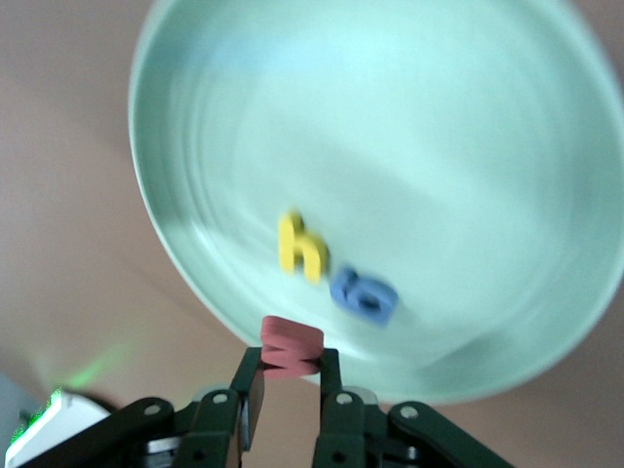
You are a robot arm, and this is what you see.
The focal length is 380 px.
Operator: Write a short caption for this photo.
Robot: A robot gripper holds a reddish piece beside a pale green dish with two colorful letter-shaped pieces in it.
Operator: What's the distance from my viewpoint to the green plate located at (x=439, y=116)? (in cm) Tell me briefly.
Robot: Estimated at 13.4 cm.
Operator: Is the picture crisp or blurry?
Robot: Somewhat blurry overall.
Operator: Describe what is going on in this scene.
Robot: A black two-fingered gripper holds a small red or pink piece near the rim of a large pale green, round dish. A yellow letter shaped like an h and a blue letter-like piece lie in the dish. The surface around it is a plain brownish tan, and a white object with a green glow is at the lower left.
